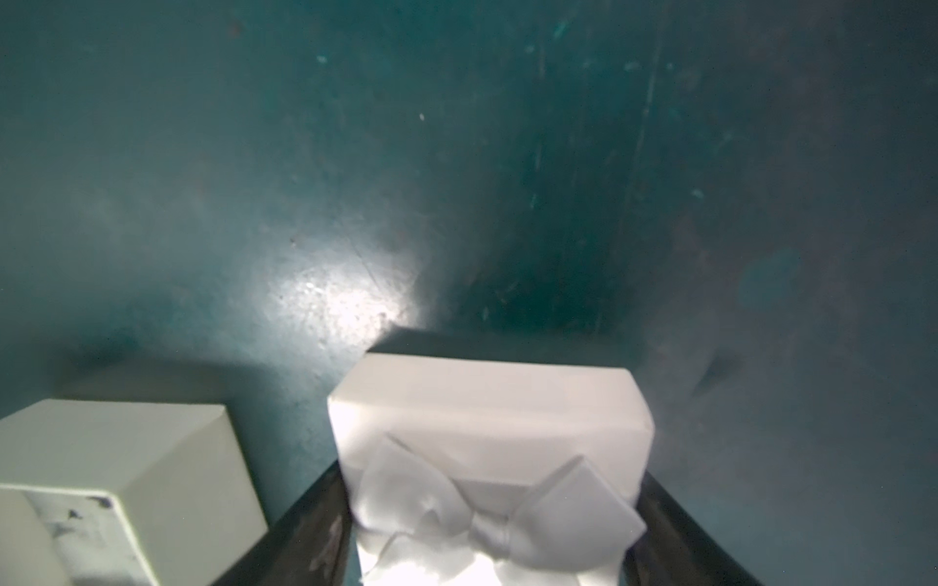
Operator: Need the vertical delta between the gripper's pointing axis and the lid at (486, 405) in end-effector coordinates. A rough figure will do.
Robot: 36 mm up.
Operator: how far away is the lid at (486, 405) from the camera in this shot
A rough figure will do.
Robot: Estimated at 69 mm.
